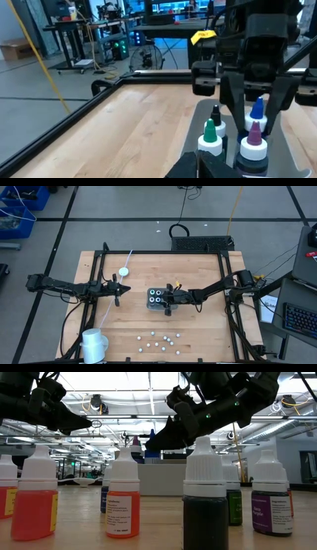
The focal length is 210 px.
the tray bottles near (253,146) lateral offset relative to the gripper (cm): right 7.5
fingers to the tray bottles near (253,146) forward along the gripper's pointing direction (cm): 11.2
